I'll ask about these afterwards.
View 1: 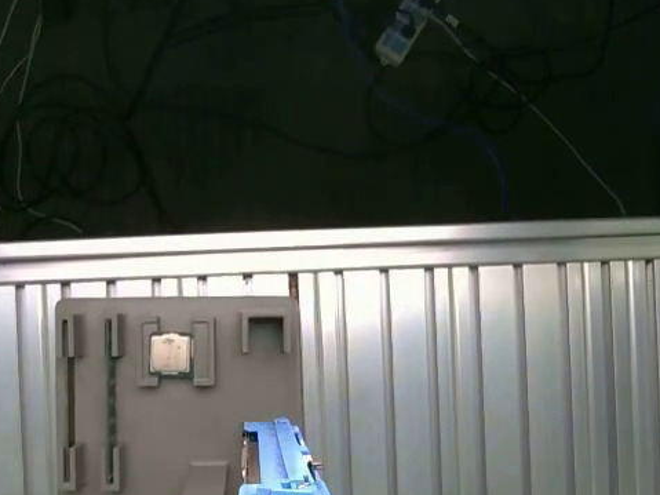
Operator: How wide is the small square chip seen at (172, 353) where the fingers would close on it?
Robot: 35 mm
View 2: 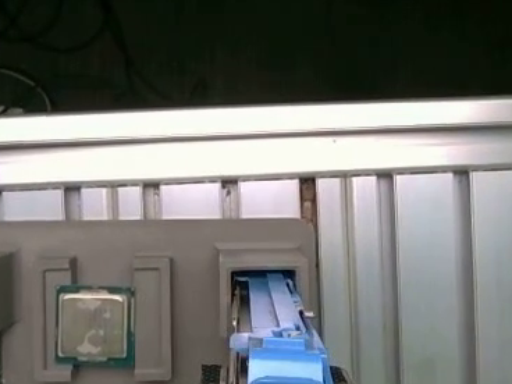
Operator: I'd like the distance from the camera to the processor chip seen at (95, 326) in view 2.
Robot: 259 mm
